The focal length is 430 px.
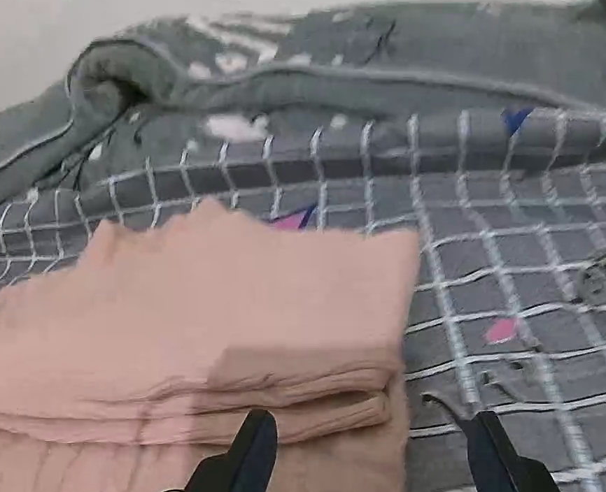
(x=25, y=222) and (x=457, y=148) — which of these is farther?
(x=25, y=222)

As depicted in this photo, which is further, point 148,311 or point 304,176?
point 304,176

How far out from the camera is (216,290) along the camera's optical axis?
0.292m

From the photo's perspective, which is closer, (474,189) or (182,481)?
(182,481)

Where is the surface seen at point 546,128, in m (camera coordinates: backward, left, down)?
(-0.318, -0.202, -0.108)

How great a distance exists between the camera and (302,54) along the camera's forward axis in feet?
1.412

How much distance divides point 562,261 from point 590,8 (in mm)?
556

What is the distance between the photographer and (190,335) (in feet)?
0.828

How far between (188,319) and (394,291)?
5.17 inches

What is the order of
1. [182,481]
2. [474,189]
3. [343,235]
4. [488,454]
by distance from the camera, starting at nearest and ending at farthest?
[488,454]
[182,481]
[343,235]
[474,189]

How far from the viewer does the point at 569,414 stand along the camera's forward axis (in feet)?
0.521

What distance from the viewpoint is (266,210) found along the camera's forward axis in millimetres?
395

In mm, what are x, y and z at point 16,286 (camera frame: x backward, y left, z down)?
(-358, 285, 27)

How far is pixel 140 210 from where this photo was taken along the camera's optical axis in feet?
1.408

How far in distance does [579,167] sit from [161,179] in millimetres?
403

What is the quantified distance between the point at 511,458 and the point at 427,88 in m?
0.356

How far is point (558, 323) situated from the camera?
0.712 feet

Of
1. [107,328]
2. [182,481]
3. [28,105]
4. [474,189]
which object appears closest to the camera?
[182,481]

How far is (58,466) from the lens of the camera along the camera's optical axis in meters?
0.179

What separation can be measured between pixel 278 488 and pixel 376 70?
364 millimetres

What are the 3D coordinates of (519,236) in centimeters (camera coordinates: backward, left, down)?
(-28.7, -15.6, -1.1)

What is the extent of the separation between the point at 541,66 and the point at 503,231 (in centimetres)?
19.8

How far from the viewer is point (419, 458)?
0.159m
